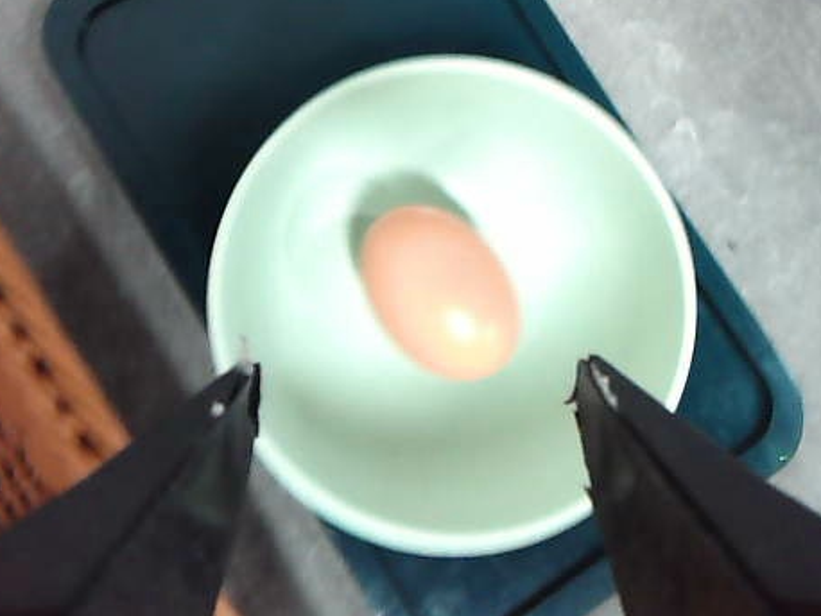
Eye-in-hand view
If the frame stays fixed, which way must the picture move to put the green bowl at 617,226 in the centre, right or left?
left
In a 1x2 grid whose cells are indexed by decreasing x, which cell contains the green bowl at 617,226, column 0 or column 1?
column 0
